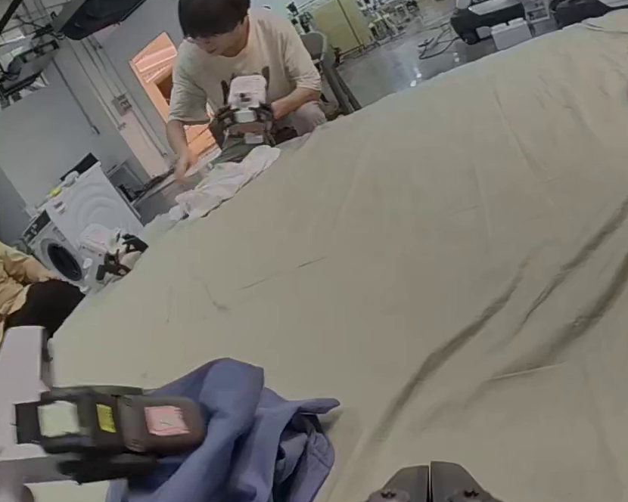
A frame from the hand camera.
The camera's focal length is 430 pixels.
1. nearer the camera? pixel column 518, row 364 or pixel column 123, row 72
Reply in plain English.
Pixel column 518, row 364 is closer to the camera.
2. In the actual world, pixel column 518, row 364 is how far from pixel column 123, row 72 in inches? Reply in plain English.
Looks like 345.1 inches.
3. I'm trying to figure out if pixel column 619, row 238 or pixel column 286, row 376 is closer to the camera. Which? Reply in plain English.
Closer: pixel column 619, row 238
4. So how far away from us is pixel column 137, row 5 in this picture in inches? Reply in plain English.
I'd estimate 266.4 inches.
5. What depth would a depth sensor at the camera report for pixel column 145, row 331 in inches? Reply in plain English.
It's about 28.2 inches away.
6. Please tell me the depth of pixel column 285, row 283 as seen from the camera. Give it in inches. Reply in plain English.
That's 21.5 inches.
